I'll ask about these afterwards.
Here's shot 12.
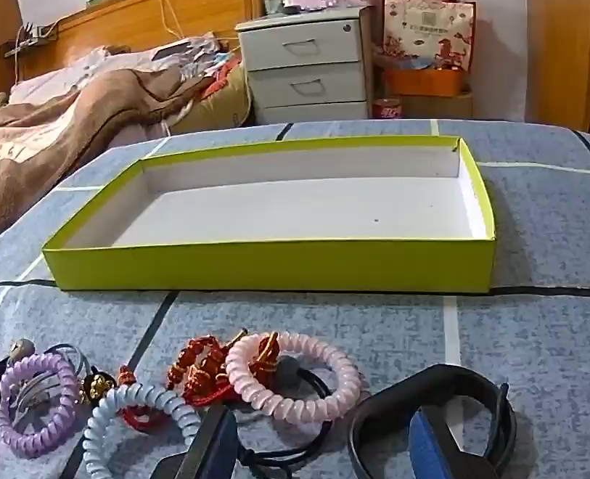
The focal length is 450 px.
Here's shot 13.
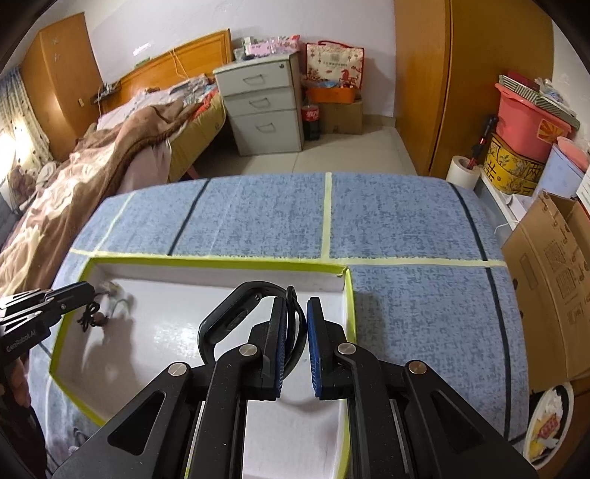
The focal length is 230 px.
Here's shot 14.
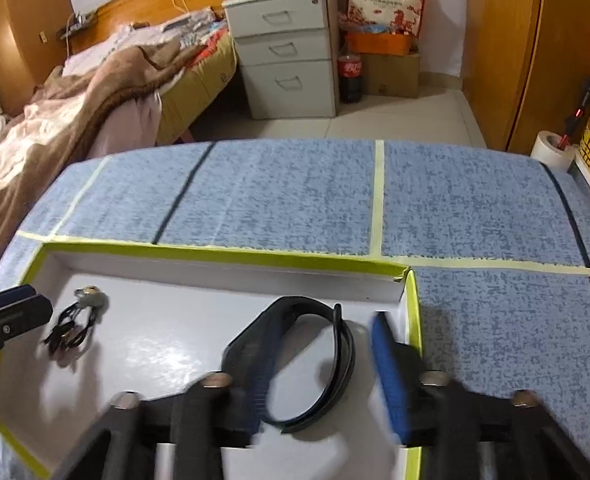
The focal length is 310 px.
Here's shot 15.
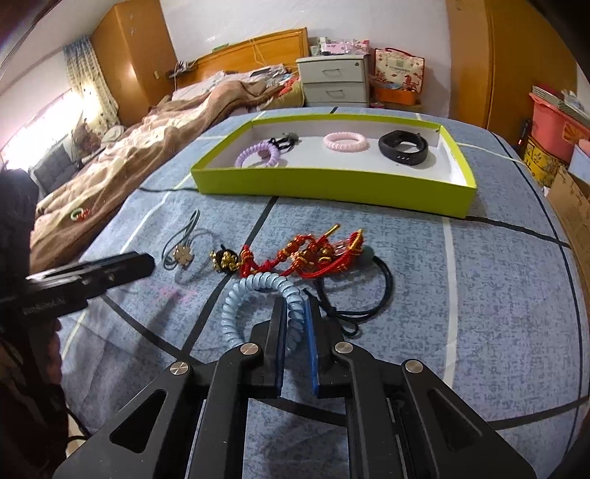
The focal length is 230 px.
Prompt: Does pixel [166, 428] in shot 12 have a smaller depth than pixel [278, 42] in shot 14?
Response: Yes.

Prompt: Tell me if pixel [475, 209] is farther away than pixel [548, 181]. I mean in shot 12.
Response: No.

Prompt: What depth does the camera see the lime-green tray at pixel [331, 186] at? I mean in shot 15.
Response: 17.9 centimeters.

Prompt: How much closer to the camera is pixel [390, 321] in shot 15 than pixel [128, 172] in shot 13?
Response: 43.3 centimeters.

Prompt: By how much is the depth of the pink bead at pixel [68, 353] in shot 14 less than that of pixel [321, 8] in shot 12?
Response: 131.7 centimeters.

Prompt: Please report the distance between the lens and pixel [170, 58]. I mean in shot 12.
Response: 154.1 centimeters.

